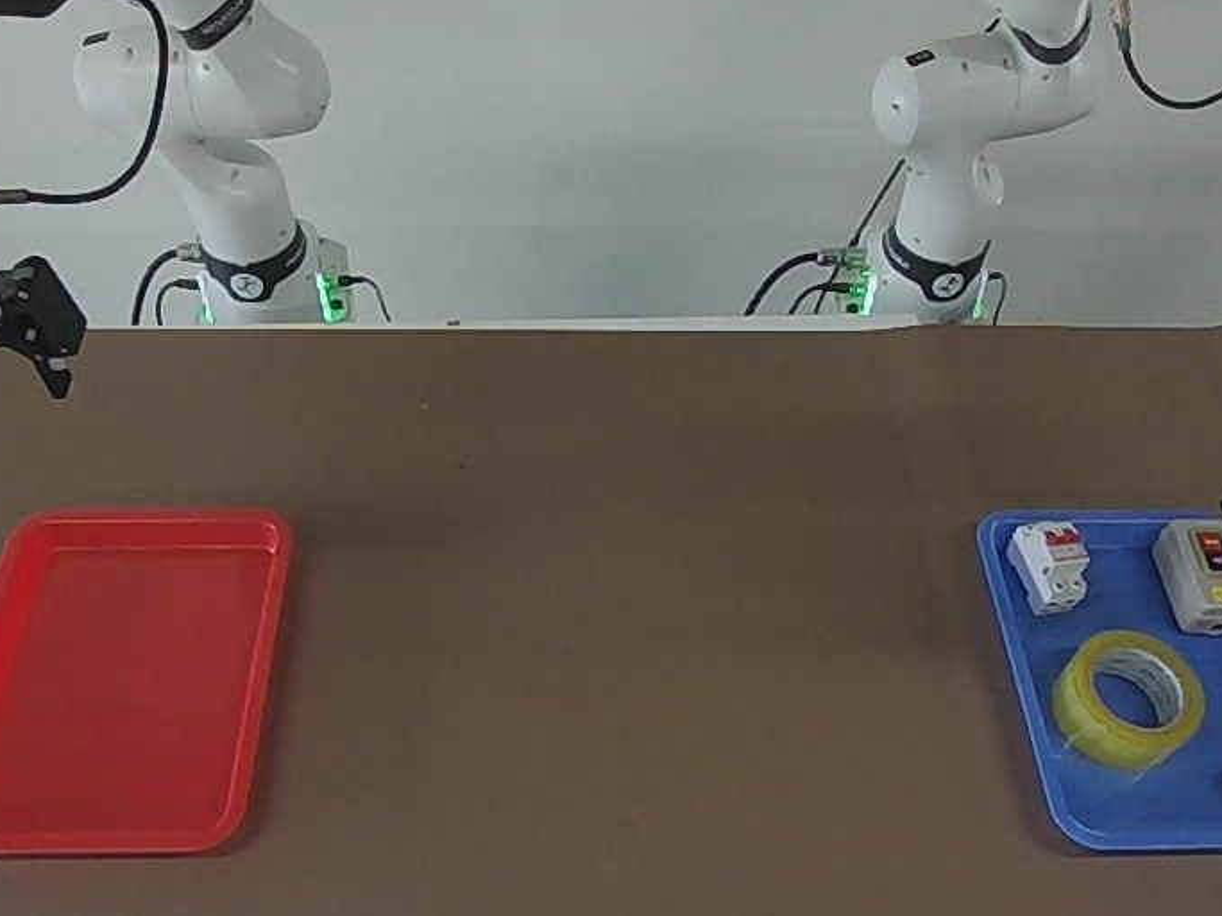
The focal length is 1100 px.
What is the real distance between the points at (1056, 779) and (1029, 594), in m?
0.19
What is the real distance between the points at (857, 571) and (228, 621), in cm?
59.7
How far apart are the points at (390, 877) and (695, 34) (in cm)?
129.4
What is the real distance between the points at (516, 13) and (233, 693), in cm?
110.7
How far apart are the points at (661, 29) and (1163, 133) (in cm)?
85.8
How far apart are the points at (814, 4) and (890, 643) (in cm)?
105.0
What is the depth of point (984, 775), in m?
0.94
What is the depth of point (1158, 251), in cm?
200.5
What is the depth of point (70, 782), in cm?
91.9
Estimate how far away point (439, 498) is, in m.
1.10
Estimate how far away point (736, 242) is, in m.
1.94
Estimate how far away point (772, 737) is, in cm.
95.8
